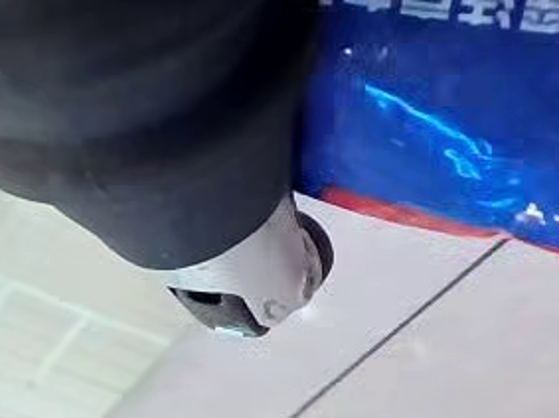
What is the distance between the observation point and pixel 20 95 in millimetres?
62

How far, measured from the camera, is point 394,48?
0.267 ft

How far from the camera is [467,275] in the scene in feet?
1.949

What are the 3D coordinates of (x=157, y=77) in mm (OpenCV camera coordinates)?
(-12, -13, 59)

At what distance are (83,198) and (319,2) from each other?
0.040 m

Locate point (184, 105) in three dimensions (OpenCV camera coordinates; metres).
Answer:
(-0.010, -0.011, 0.063)

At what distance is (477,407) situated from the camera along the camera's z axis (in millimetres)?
697

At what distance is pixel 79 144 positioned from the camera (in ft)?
0.226

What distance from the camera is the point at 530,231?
0.088m

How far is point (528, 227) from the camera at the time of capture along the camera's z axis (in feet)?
0.286

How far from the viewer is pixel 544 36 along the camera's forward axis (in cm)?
6.9

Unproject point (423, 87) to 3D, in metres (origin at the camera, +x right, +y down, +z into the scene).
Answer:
(0.020, -0.017, 0.082)

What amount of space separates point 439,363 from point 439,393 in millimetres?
48

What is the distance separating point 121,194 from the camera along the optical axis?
7.5 centimetres

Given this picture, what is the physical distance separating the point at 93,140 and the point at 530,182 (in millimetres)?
57
